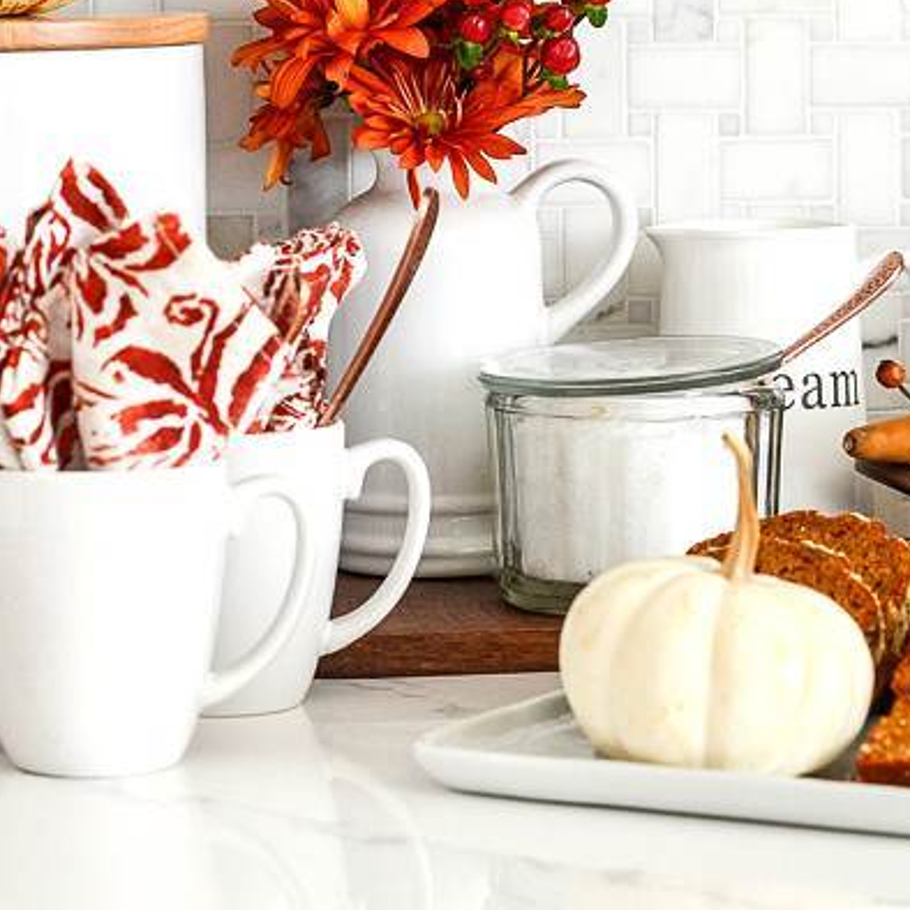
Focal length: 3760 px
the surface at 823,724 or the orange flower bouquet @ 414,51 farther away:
The orange flower bouquet @ 414,51.
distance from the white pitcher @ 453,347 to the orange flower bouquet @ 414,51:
0.12 m.
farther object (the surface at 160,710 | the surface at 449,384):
The surface at 449,384.
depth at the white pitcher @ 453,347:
1.46 m.
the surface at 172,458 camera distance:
1.18 m.
